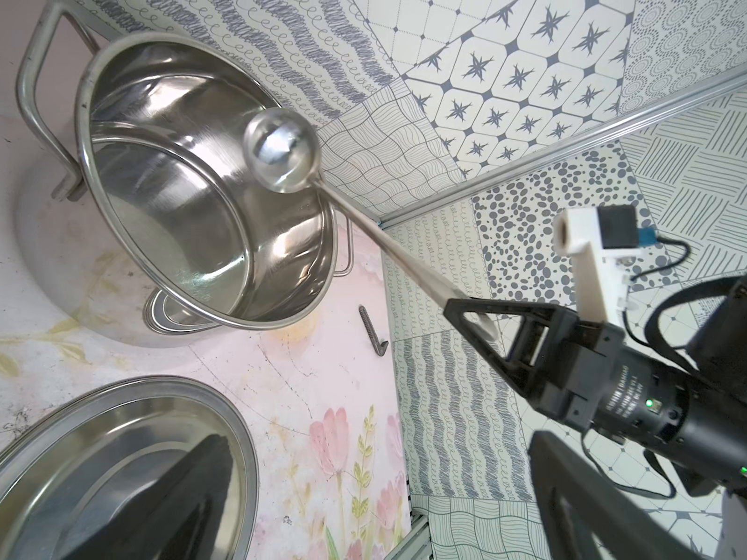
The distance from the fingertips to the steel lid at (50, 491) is 334 millimetres.
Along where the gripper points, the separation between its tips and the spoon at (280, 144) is 253 millimetres.
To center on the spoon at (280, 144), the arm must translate left.
